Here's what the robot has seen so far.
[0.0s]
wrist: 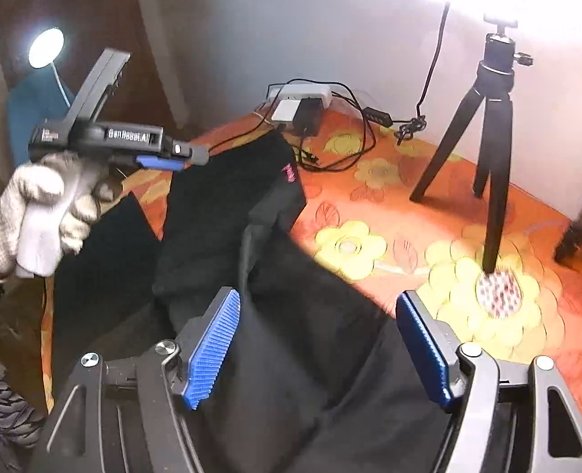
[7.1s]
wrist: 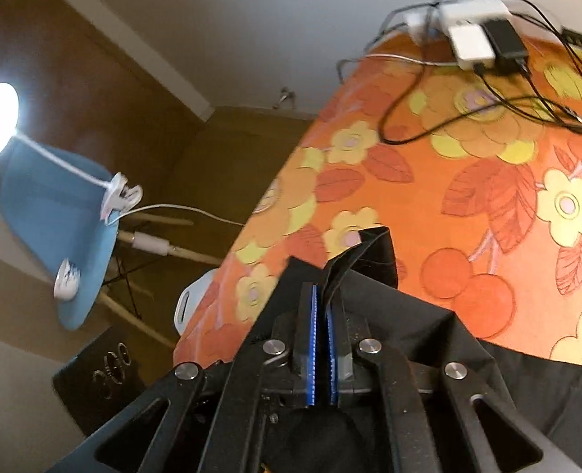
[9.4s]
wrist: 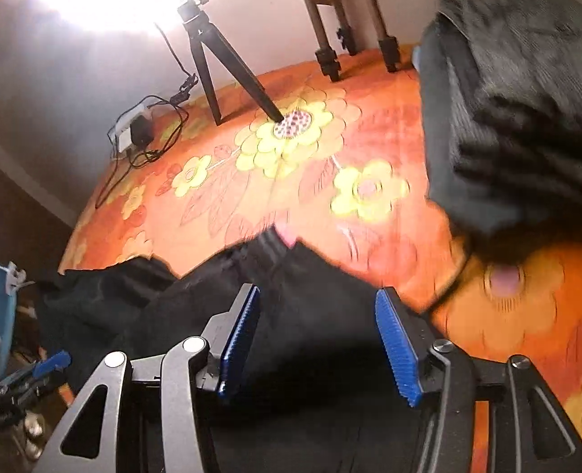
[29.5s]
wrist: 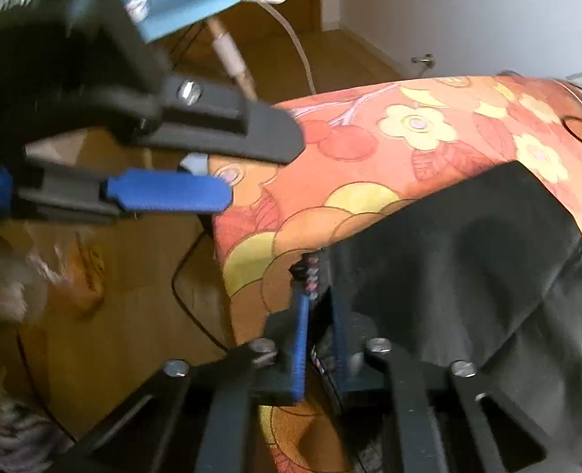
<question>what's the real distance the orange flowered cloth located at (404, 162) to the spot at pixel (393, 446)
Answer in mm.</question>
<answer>My estimate is 171 millimetres.</answer>
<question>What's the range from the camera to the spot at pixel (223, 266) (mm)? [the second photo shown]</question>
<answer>Looks like 347 millimetres.</answer>
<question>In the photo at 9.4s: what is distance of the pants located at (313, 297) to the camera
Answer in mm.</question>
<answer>Roughly 177 millimetres.</answer>
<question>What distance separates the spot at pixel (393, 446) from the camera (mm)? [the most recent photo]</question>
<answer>Close to 45 millimetres.</answer>
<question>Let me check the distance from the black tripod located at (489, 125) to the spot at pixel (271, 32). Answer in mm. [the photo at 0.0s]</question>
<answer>Straight line: 535 millimetres.</answer>
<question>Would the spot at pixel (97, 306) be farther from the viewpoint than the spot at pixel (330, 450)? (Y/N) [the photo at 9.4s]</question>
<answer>Y.</answer>
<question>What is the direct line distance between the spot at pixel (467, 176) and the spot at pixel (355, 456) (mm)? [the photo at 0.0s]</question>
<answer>It's about 344 millimetres.</answer>
